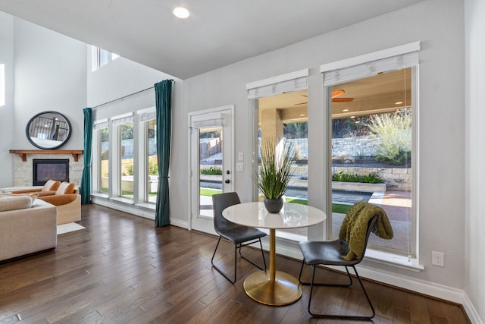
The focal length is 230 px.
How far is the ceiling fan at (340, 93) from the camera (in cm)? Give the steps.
Edges: (331, 98), (353, 98)
Actual span ≈ 26.4 cm
Span in pixels = 353 − 331 = 22 px
Depth = focal length × actual span / span in pixels = 230 × 26.4 / 22 = 276.0 cm
